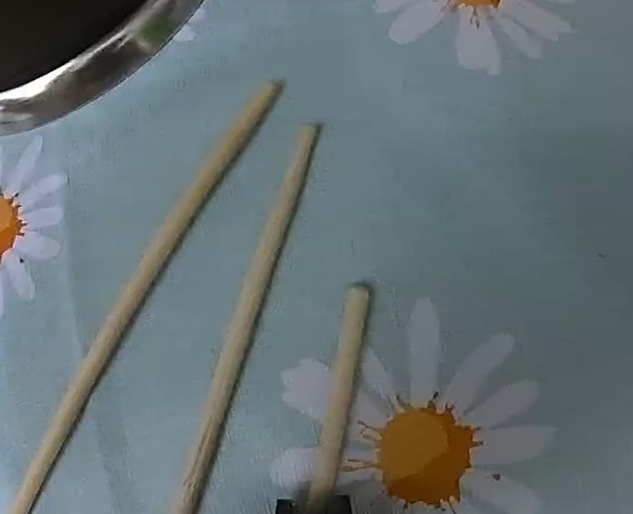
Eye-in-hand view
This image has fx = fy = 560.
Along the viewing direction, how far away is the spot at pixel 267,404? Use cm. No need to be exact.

13 centimetres.

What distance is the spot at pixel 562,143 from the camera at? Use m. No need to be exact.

0.13 metres or so.

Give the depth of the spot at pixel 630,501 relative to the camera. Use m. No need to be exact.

It's roughly 0.11 metres from the lens.

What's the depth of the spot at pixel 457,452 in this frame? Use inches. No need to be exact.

Estimated at 5 inches.

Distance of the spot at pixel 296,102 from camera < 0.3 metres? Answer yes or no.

Yes

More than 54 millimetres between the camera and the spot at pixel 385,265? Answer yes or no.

Yes

